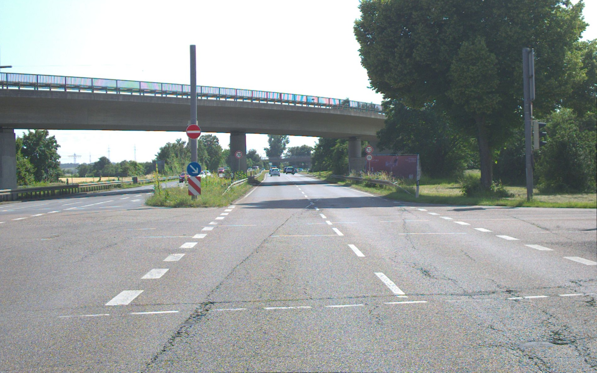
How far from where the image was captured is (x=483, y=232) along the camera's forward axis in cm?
2494

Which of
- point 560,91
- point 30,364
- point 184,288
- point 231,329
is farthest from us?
point 560,91

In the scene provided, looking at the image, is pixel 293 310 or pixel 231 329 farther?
pixel 293 310

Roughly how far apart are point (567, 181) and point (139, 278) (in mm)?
51960

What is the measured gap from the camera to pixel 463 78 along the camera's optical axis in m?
51.0

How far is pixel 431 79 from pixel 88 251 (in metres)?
36.2

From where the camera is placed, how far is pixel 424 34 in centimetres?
5135

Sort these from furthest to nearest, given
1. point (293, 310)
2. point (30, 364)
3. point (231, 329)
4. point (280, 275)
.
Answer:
1. point (280, 275)
2. point (293, 310)
3. point (231, 329)
4. point (30, 364)

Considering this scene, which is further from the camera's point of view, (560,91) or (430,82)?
(430,82)

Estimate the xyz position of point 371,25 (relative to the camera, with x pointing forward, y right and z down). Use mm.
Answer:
(53425, 3734, -7806)

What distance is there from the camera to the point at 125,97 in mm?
74143

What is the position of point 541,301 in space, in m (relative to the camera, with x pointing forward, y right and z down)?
(12.05, 2.77, 1.34)

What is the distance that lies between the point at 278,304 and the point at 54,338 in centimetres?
310

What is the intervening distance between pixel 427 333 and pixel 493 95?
41.1 meters

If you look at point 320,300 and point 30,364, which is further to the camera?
point 320,300

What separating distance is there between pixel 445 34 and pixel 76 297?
41149 millimetres

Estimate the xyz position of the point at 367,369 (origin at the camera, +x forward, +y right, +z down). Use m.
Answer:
(8.10, 0.54, 1.41)

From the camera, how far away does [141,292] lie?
42.8 feet

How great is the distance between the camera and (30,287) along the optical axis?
1363 cm

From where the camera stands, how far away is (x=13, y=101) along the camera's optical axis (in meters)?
69.6

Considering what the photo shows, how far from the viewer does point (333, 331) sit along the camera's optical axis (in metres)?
9.97

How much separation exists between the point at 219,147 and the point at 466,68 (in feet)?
44.5

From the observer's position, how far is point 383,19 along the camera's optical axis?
52.2 m
